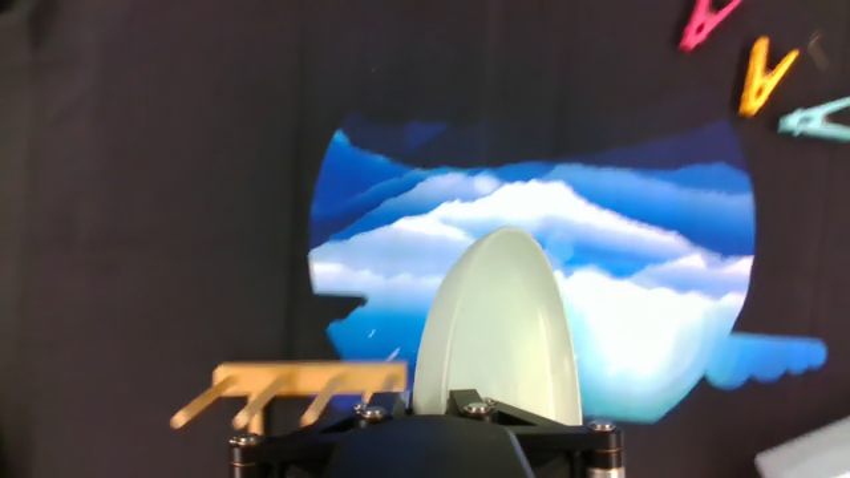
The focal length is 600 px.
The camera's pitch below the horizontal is 87°.
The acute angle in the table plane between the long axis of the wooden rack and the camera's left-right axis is 0°.
